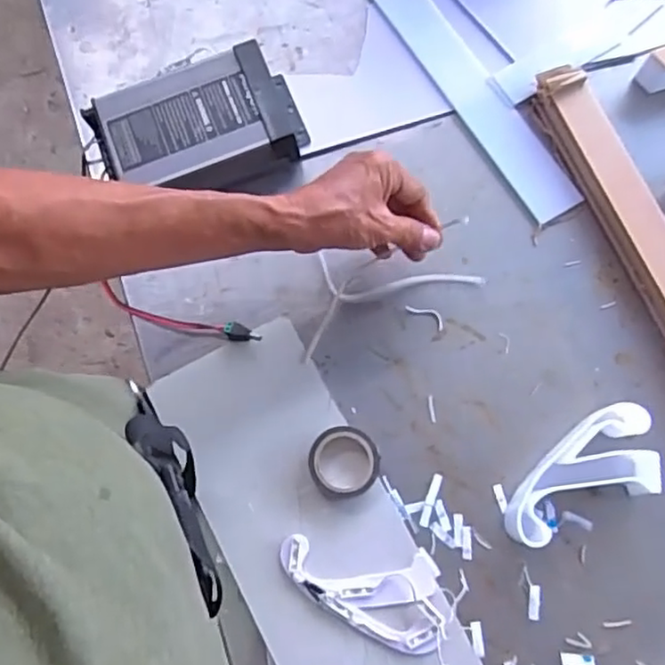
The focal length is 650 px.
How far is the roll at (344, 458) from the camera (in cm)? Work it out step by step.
Edges: (345, 425), (345, 500)
True span ≈ 6.2 cm
Apparent span = 500 − 425 = 75 px
Depth = focal length × true span ÷ apparent span = 650 × 6.2 ÷ 75 = 53.7 cm
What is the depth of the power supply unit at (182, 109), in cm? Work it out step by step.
Edges: (106, 168), (292, 97)
True span ≈ 18.8 cm
Apparent span = √((292 − 106)² + (168 − 97)²) = 199 px
Depth = focal length × true span ÷ apparent span = 650 × 18.8 ÷ 199 = 61.4 cm
